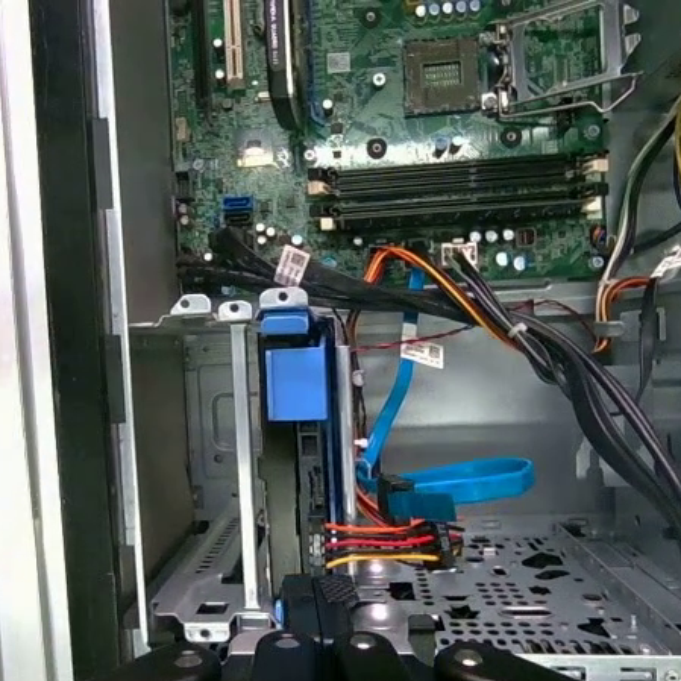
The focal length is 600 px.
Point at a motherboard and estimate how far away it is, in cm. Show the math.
Location: (345, 128)
Endpoints: (173, 140), (605, 140)
Size in the image = 605 − 173 = 432 px
Physical size ≈ 24.7 cm
Depth = focal length × physical size ÷ size in the image = 600 × 24.7 ÷ 432 = 34.3 cm
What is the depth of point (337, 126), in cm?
34.8
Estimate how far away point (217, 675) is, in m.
0.106
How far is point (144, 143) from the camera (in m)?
0.303
